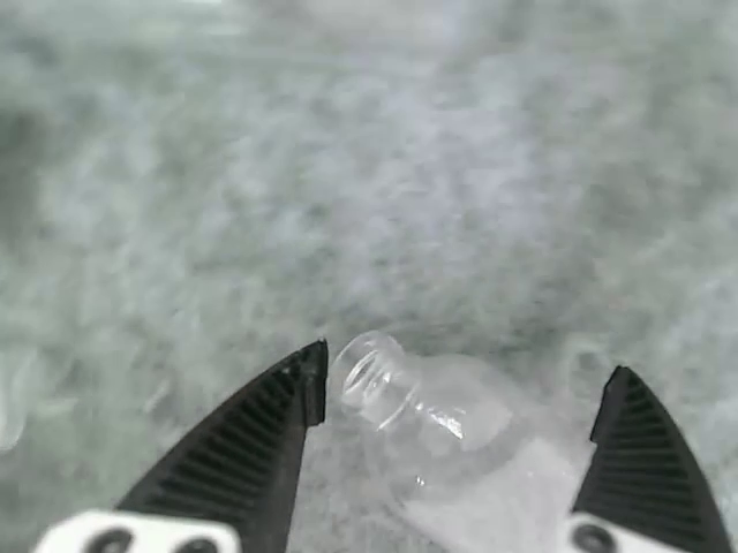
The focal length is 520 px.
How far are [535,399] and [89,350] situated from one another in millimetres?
123

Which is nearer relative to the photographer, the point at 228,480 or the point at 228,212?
the point at 228,480

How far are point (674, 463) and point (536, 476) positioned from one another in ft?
0.246

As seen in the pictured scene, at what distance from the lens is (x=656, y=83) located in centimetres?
13.2

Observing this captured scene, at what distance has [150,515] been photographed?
0.253ft

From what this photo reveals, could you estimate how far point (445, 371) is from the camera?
0.148 meters

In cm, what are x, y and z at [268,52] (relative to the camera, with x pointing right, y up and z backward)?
(-2.5, 5.0, -11.6)

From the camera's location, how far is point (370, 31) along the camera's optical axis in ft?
0.386

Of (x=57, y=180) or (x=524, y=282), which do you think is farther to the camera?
(x=524, y=282)

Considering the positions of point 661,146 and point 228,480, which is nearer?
point 228,480

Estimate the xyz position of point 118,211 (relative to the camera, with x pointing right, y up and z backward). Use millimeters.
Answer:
(-61, 15, -121)

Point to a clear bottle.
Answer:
[444,416]

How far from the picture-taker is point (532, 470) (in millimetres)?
160

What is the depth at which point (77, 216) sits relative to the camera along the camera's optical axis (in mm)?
120

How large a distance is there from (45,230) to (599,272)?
0.464ft

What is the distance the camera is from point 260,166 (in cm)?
12.3

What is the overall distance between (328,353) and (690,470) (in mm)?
83

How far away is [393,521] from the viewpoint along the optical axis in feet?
0.535
